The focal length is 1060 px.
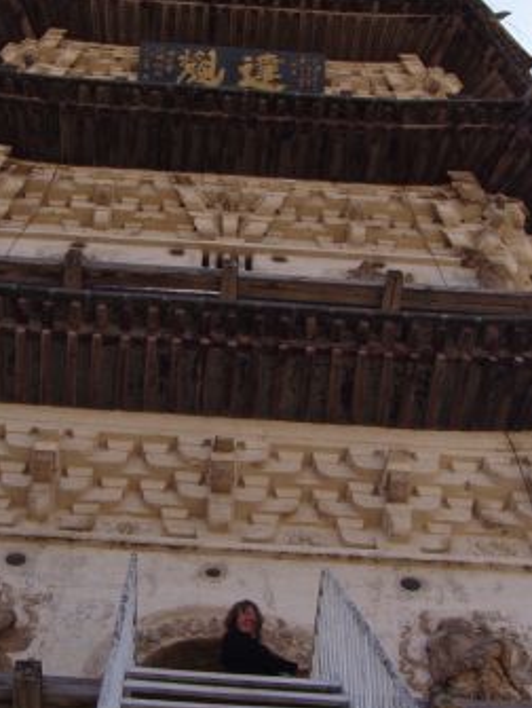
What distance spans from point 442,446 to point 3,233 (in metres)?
5.28

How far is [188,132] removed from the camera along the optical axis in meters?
12.6

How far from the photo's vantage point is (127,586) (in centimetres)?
453

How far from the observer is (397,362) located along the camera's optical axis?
8.05m

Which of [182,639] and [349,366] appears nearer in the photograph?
[182,639]

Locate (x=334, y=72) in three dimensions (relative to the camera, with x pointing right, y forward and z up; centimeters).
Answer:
(107, 1681, 438)

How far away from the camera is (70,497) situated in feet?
24.1

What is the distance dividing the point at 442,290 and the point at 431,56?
355 inches

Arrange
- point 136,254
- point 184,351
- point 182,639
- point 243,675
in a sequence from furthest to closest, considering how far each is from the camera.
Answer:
point 136,254 → point 184,351 → point 182,639 → point 243,675

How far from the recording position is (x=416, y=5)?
1682cm

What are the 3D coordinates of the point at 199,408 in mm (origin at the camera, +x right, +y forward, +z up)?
(-517, 8211, -427)

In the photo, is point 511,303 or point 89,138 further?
point 89,138

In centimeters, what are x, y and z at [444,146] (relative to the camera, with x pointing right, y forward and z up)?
(209, 1261, 242)

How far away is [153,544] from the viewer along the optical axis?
23.1ft

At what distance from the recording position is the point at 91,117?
12494mm

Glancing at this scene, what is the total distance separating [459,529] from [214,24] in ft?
37.1

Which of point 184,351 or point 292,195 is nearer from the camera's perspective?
point 184,351

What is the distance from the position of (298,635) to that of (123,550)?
1324 millimetres

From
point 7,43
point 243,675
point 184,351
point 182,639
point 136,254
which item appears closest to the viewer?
point 243,675

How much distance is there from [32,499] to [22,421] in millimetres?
880

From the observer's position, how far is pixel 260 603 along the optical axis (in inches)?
263

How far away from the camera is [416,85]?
15842 millimetres

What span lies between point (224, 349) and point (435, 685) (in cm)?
295
